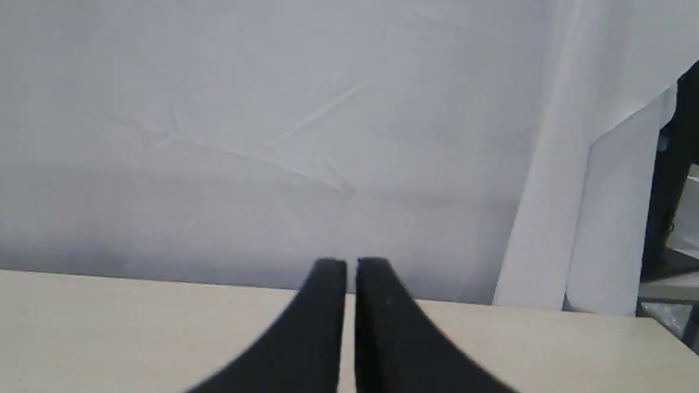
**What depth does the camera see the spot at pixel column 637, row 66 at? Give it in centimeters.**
about 67.4 centimeters

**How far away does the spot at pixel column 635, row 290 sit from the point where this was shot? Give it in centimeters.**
about 77.8 centimeters

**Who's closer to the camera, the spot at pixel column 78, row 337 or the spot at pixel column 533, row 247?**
the spot at pixel column 78, row 337

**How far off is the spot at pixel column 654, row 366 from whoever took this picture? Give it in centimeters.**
about 63.8 centimeters

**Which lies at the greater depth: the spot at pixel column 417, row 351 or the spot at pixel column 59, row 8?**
the spot at pixel column 59, row 8

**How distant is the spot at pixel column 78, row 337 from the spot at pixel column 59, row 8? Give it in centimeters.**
about 39.0 centimeters

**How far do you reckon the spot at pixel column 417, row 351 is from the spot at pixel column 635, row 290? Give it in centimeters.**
about 81.5 centimeters

